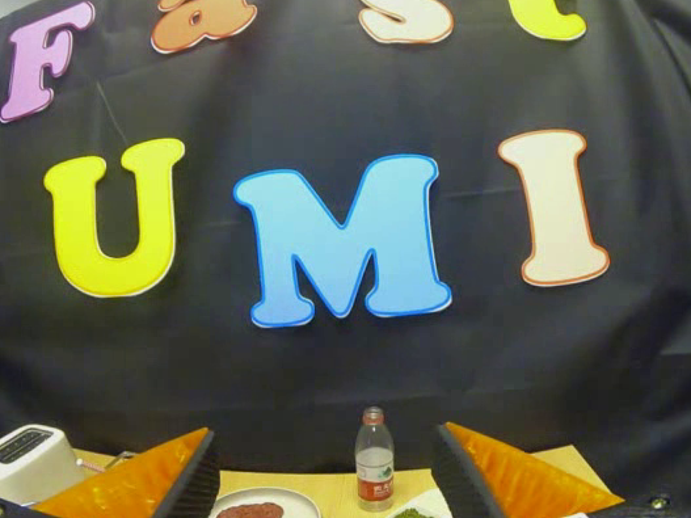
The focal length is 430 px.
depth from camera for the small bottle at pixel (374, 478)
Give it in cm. About 57.8 cm.
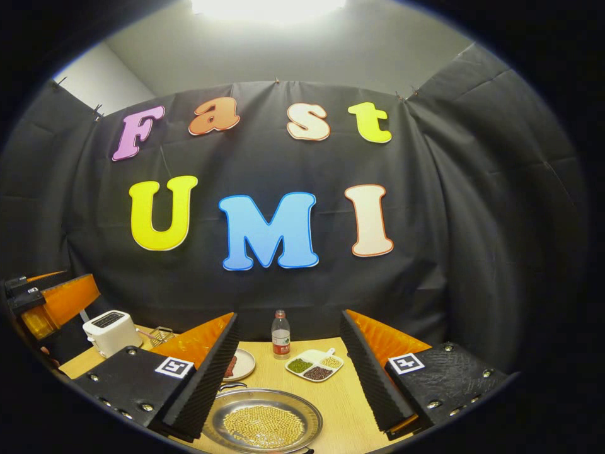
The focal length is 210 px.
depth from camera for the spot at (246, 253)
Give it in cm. About 67.2 cm.
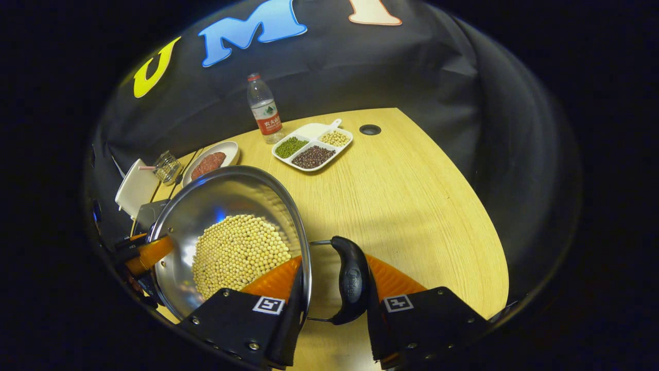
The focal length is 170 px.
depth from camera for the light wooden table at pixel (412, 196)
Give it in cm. About 23.9 cm.
